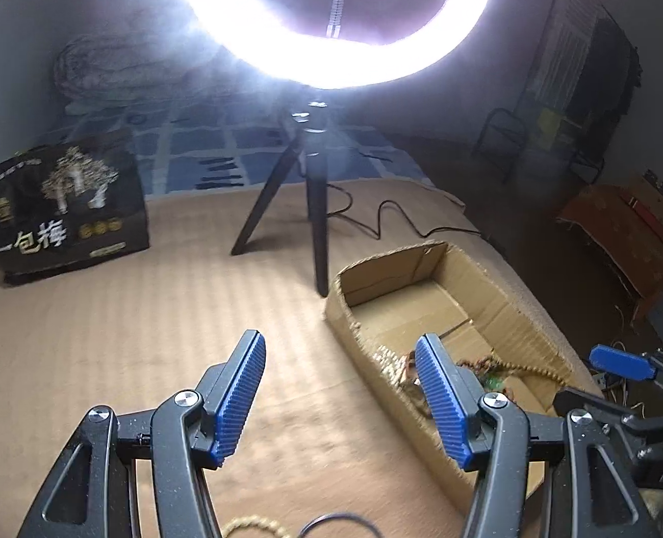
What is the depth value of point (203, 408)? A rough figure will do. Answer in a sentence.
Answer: That's 7 cm.
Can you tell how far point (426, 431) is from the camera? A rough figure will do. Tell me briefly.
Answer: 19 cm or so.
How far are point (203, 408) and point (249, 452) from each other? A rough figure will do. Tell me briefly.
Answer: Estimated: 18 cm.
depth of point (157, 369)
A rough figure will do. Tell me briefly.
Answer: About 25 cm.
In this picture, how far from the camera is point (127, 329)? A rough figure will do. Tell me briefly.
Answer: Close to 27 cm.
